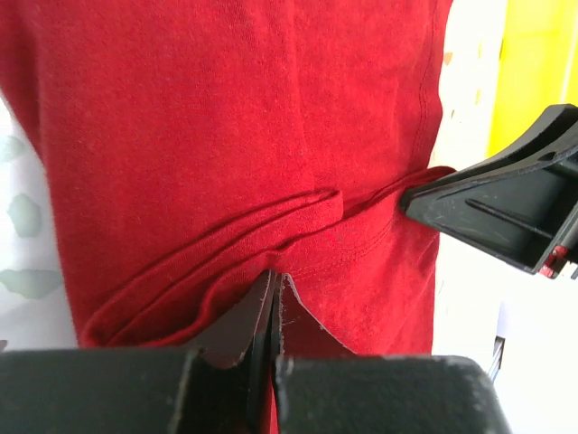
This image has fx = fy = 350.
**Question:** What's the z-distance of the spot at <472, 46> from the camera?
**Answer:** ~31.0 cm

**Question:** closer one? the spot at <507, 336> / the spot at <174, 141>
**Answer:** The spot at <174, 141>

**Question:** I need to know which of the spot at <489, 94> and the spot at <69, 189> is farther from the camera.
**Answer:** The spot at <489, 94>

